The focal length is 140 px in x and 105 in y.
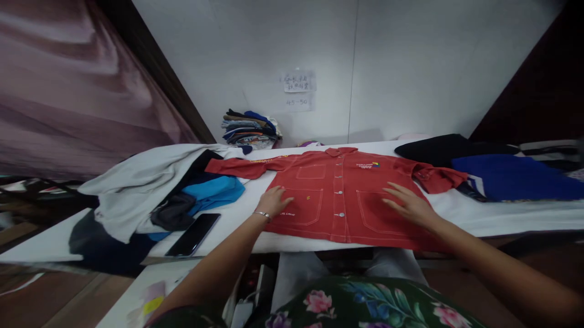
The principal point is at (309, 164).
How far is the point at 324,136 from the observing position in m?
1.671

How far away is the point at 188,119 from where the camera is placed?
175.3cm

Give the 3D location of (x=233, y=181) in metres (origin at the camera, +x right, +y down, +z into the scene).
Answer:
(-0.326, 0.097, 0.607)

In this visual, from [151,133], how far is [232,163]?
1130 mm

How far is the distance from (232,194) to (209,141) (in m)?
1.975

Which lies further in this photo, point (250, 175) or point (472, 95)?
point (472, 95)

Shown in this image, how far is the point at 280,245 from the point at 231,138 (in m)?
1.249

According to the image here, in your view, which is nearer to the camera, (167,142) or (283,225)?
(283,225)

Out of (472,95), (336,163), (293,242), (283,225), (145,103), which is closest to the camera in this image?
(293,242)

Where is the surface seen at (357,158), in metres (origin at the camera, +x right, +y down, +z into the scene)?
(0.272, -0.049, 0.805)

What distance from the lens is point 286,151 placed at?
1.004 metres

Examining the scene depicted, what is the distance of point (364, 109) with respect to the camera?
5.005 ft

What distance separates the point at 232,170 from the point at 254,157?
281mm

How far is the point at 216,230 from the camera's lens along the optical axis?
18.19 inches

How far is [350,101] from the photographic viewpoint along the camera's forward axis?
1445 millimetres

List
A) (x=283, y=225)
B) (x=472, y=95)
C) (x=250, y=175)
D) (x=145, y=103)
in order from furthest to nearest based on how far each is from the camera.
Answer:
(x=472, y=95)
(x=145, y=103)
(x=250, y=175)
(x=283, y=225)

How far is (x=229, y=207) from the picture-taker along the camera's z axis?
54.6 centimetres

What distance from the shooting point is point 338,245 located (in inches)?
14.83

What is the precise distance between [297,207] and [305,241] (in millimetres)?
145

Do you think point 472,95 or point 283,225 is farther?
point 472,95

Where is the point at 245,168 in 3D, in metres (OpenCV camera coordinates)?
(-0.317, 0.026, 0.700)

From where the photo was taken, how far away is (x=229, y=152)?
2.462 ft

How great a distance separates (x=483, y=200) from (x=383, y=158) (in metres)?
0.400
